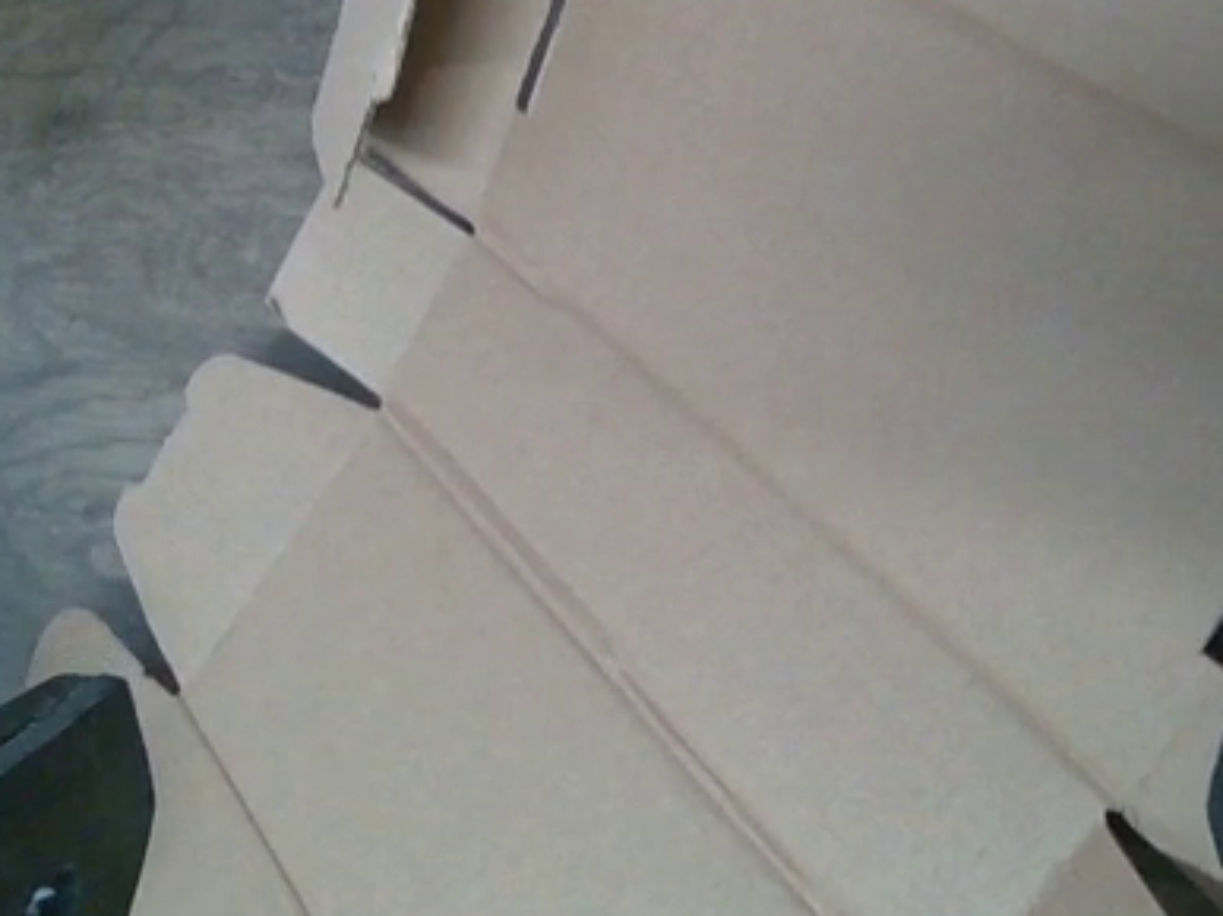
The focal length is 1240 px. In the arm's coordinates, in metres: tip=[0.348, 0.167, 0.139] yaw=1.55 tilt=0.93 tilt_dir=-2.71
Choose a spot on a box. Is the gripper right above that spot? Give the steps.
Box: pixel (775, 30)
Going straight down, the gripper lands at: (1082, 769)
Offset right in the image ≈ -0.035 m
Offset up in the image ≈ 0.133 m
Image right, in the arm's axes = (cos(yaw), sin(yaw)) = (cos(1.55), sin(1.55)) = (0.021, 1.000)
Image up, in the arm's axes = (-sin(yaw), cos(yaw)) = (-1.000, 0.021)
Move = offset right × image right + offset up × image up = -0.035 × (0.021, 1.000) + 0.133 × (-1.000, 0.021) = (-0.134, -0.032) m
Goal = tip + move = (0.348, 0.167) + (-0.134, -0.032) = (0.214, 0.135) m
Distance to move = √((-0.134)² + (-0.032)²) = 0.138 m
Lined up (within 0.02 m)? 0.138 ≥ 0.02, so no
